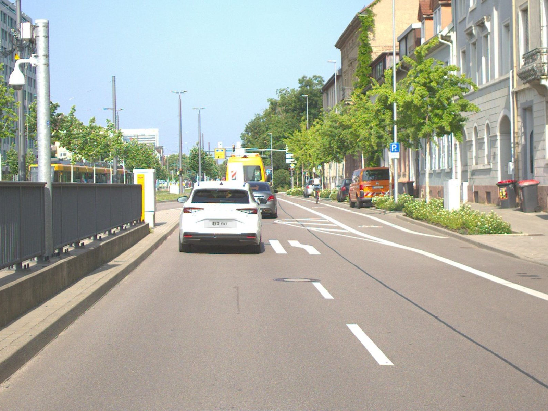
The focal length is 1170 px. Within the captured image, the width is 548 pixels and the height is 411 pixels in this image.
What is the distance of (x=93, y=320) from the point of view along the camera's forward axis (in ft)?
43.3

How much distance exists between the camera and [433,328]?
13.2m

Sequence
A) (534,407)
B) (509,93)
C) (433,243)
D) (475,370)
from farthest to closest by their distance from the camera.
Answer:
(509,93) > (433,243) > (475,370) > (534,407)

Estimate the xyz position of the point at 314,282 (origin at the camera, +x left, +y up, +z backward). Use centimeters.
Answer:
(-66, -124, -1903)

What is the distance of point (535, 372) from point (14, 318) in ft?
15.9

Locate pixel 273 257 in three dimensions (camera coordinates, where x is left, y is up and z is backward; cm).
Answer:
(0, -109, -2499)

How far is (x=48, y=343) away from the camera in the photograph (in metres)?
10.6

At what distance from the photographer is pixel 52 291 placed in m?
13.5

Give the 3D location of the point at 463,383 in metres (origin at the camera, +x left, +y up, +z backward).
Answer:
(-1.51, -1.41, -9.36)

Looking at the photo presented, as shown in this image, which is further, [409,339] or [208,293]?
[208,293]

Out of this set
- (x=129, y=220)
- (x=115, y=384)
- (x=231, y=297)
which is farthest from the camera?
(x=129, y=220)

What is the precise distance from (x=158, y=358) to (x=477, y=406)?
3.18 metres

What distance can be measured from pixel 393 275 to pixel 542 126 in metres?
25.9

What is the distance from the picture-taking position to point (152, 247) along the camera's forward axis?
2528 cm

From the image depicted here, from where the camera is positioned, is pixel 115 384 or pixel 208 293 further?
pixel 208 293

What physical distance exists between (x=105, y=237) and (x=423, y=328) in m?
8.65

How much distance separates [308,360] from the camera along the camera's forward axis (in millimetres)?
10469

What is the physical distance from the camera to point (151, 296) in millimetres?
16185

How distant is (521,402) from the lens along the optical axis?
28.1ft

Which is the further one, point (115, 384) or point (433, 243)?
point (433, 243)

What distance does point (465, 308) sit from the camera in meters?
15.4

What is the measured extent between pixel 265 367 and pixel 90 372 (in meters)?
1.48

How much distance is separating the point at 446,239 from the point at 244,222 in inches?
375
